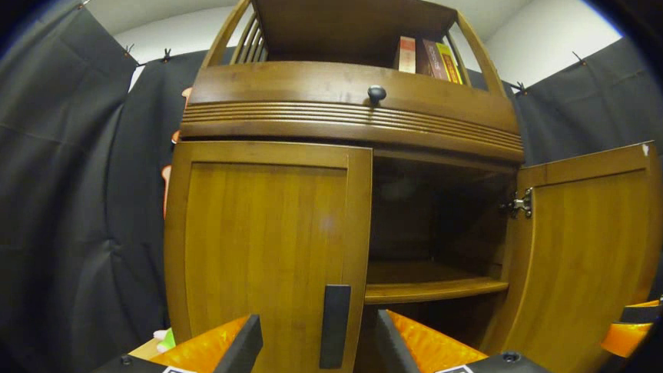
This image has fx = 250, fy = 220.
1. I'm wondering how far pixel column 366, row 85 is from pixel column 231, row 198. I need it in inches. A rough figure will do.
Approximately 11 inches
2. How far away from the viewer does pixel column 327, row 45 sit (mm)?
Approximately 748 millimetres
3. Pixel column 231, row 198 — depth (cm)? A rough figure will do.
Approximately 30 centimetres
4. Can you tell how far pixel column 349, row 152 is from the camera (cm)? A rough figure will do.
Approximately 32 centimetres
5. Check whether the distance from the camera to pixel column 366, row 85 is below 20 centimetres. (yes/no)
No
